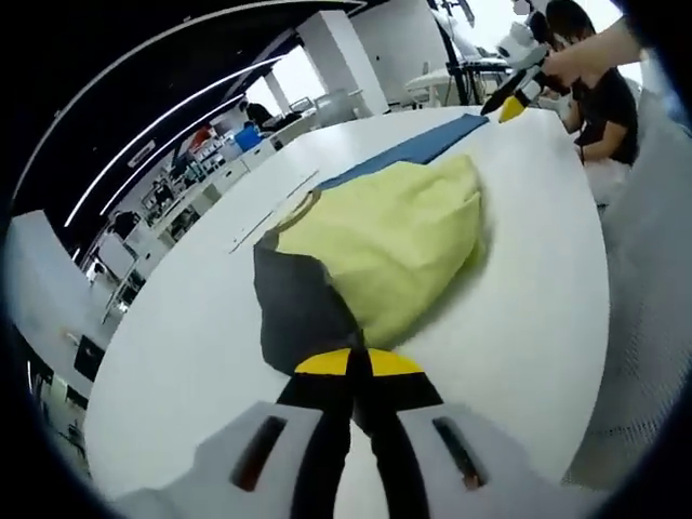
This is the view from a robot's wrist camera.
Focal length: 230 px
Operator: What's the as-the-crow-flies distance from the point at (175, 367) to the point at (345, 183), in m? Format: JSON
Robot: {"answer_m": 0.446}
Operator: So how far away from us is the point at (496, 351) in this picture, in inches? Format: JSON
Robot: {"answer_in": 5.3}
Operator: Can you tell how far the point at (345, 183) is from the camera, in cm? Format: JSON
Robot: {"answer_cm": 40.4}
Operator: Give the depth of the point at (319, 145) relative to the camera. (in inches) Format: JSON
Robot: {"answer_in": 29.5}
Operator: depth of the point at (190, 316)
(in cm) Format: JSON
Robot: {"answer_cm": 32.9}
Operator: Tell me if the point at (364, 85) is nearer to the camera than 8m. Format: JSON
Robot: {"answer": true}
